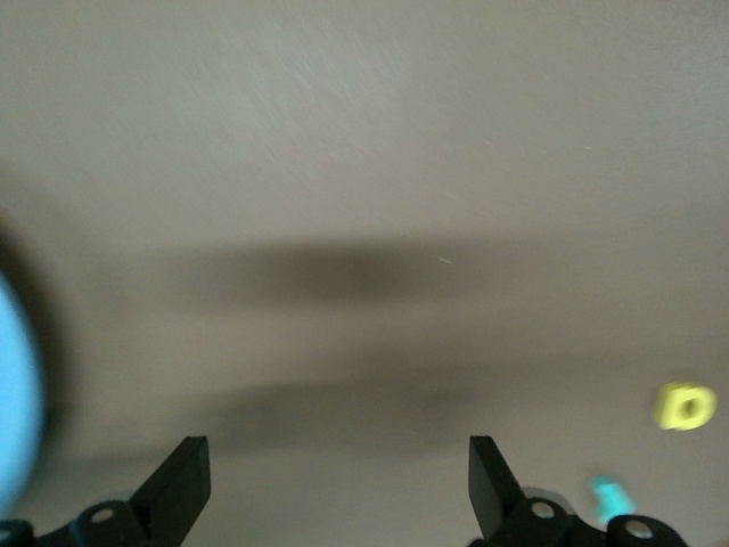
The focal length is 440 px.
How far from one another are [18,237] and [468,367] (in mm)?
215

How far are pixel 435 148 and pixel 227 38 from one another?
0.328 ft

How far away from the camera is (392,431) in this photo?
227mm

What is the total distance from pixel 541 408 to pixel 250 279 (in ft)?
0.54

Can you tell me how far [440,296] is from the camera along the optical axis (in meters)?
0.21

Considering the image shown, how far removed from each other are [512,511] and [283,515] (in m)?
0.16

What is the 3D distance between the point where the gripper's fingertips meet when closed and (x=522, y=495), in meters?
0.07

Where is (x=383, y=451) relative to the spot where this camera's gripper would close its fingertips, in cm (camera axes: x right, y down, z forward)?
(1.8, 2.8, 6.5)

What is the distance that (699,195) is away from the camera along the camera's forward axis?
21.7 centimetres

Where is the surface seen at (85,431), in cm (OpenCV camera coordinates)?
(-13.5, 7.3, 21.0)

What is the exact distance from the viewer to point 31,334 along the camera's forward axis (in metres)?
0.20

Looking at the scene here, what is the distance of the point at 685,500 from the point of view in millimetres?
255

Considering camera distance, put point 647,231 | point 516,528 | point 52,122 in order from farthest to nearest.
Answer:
point 647,231 → point 52,122 → point 516,528

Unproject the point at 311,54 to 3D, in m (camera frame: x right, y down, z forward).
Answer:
(-0.024, -0.095, 0.187)

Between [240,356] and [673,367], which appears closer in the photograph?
[240,356]

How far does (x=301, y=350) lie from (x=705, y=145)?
220mm

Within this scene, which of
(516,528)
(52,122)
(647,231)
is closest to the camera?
(516,528)

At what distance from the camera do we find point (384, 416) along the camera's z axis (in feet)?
0.74

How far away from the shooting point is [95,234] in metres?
0.19

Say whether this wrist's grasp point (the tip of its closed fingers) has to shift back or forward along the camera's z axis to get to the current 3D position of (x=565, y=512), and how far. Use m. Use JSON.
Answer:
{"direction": "back", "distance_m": 0.061}

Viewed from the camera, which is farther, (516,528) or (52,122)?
(52,122)

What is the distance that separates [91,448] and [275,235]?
0.452 ft

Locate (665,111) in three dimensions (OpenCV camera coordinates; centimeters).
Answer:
(14.1, -7.9, 20.7)

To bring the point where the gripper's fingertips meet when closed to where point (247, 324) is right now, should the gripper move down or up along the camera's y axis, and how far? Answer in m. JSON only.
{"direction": "up", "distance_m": 0.041}

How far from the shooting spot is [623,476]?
24.8 cm

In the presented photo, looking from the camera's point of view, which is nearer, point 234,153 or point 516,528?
point 516,528

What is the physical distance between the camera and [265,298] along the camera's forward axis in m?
0.21
